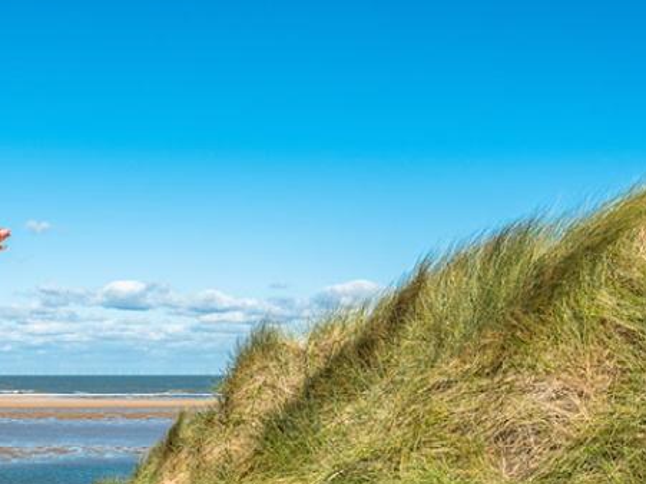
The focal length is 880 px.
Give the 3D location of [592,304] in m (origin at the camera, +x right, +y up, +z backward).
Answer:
(1.82, -0.46, -6.60)

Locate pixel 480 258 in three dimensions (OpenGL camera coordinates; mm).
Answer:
(1290, -163, -7904)

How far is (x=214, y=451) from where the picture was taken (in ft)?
28.9

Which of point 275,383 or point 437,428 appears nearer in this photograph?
point 437,428

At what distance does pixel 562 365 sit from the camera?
20.7 ft

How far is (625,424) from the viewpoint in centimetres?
563

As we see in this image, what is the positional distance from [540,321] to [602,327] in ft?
1.32

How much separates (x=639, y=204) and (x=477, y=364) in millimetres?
2052

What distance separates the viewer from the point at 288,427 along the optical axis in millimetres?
7029

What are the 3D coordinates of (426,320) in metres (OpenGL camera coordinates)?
(0.81, -0.65, -7.47)

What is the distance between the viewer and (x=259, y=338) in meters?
9.96

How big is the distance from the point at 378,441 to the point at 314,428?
0.78 m

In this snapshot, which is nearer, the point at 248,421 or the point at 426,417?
the point at 426,417

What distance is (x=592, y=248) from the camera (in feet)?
23.3

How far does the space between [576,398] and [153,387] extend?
66.4 m

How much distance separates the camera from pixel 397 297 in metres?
8.26

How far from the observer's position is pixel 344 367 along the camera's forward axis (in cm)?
749

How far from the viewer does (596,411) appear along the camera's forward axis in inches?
231

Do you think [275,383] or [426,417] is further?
[275,383]

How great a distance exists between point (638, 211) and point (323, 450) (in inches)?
123

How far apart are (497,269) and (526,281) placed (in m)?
0.42
